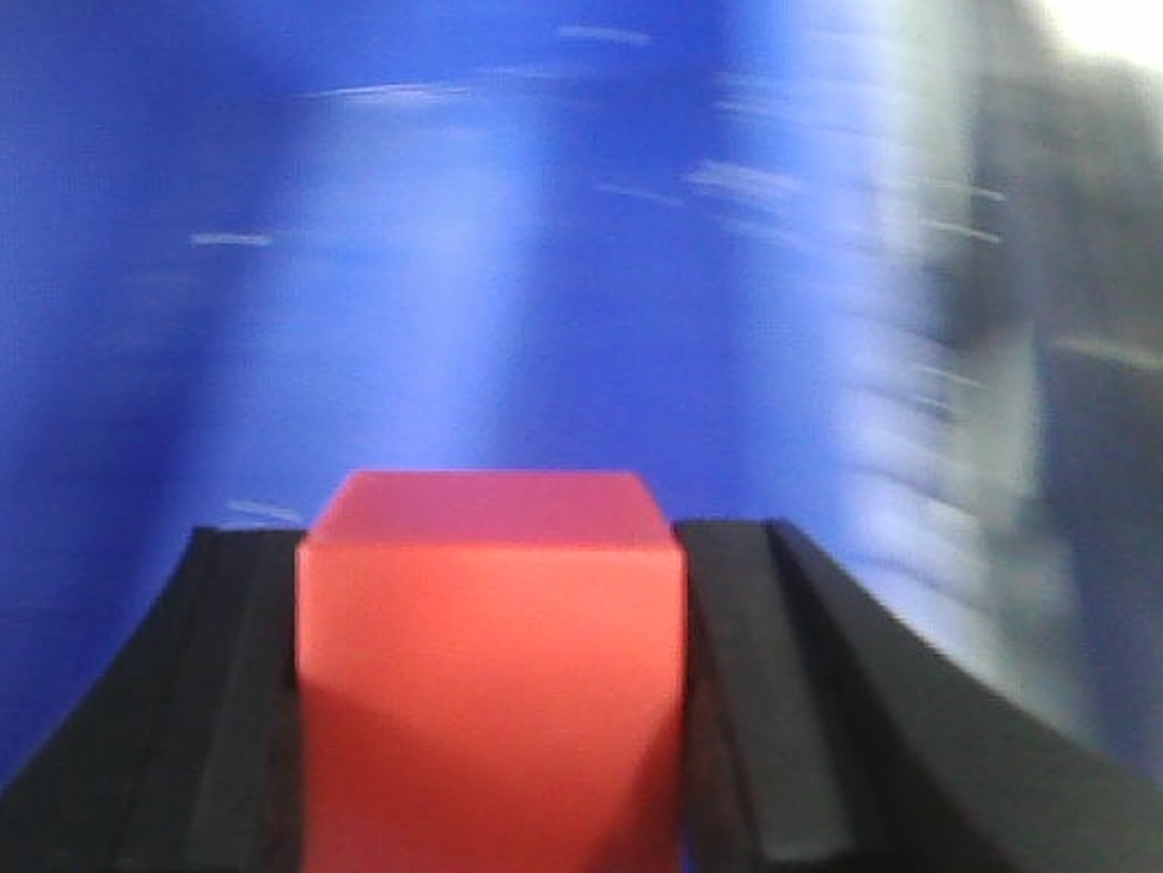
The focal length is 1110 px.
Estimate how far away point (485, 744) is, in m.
0.10
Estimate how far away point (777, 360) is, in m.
0.24
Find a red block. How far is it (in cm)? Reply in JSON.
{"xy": [492, 639], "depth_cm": 9.5}
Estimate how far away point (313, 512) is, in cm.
42.8
